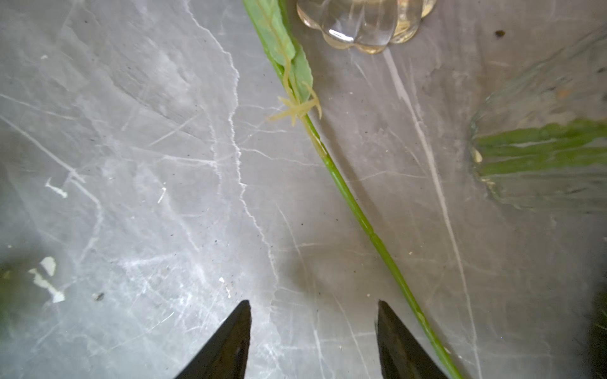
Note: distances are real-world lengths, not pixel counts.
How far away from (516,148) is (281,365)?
17.0 centimetres

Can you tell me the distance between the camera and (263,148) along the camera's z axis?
0.126 metres

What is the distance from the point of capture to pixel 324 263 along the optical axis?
0.415 ft

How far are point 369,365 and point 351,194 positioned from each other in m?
0.095

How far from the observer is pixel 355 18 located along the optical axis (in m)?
0.122

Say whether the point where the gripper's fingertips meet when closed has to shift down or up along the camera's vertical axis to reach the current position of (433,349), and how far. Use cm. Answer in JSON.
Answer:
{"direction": "down", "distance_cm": 3.9}

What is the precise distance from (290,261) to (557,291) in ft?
0.555

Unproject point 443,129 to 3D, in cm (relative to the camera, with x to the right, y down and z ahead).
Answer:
(8.2, -3.5, 13.2)

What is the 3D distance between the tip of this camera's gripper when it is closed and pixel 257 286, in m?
0.042

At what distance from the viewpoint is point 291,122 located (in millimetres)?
127

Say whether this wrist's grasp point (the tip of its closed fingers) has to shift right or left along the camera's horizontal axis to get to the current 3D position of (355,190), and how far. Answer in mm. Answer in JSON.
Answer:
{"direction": "right", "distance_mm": 27}

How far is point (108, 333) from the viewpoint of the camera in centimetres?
11.8

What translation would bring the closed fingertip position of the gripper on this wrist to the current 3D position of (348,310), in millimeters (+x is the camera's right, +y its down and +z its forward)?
(22, 16, 31)

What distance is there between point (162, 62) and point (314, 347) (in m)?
0.179

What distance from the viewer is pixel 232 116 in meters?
0.125

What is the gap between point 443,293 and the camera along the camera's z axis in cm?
13.0

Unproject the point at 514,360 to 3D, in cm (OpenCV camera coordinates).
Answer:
(12.7, 9.9, 13.2)

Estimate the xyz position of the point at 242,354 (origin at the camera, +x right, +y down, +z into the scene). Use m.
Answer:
(-0.027, 0.061, 0.085)

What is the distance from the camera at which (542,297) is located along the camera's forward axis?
0.134 metres

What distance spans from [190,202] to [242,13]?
109 mm

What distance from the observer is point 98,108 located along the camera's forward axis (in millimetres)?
121
